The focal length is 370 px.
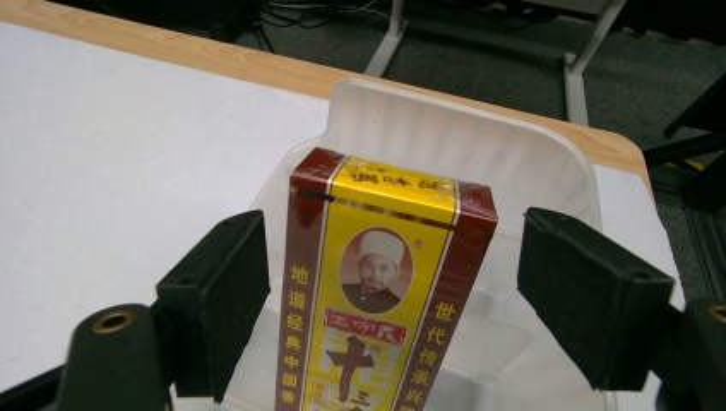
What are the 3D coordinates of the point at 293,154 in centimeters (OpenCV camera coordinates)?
(-3.7, -2.7, 19.8)

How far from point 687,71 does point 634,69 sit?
0.834ft

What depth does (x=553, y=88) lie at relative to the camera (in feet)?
4.843

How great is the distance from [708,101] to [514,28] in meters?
0.964

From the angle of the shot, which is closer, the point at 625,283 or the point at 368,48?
the point at 625,283

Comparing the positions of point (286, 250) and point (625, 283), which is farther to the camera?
point (286, 250)

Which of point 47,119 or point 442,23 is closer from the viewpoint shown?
point 47,119

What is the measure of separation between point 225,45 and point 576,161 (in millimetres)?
362

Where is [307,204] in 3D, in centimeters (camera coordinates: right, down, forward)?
(-1.6, 0.0, 11.0)

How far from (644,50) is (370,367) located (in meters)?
2.198

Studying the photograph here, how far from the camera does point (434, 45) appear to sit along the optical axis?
158.9cm

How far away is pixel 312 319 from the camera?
130 millimetres

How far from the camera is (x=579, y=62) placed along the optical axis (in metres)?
1.464

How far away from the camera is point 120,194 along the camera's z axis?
248mm

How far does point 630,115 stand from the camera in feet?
4.634

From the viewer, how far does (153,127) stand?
28.7 centimetres

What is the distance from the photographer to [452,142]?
19.2 centimetres
